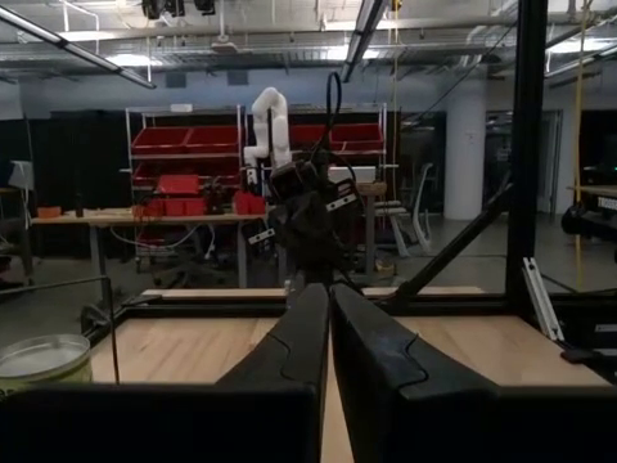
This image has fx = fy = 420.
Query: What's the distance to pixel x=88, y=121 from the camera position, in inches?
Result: 171.0
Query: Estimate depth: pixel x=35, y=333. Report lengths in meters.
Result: 2.916
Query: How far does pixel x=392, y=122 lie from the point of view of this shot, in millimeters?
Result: 4833
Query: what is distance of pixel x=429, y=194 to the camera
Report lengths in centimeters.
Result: 507.2
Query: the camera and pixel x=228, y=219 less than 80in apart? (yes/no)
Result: No
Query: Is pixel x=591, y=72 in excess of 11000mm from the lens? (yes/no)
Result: No
